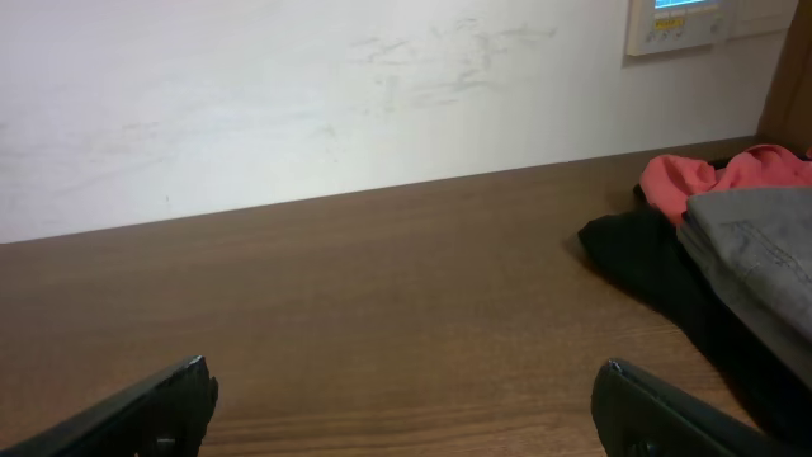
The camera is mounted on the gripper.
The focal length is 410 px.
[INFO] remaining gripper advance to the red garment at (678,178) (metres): 0.337
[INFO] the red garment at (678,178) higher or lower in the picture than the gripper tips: higher
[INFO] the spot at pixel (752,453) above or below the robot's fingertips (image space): below
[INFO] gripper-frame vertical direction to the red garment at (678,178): down
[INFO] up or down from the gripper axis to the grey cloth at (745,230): down
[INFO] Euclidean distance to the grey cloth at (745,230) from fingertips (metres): 0.337
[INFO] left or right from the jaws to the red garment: right
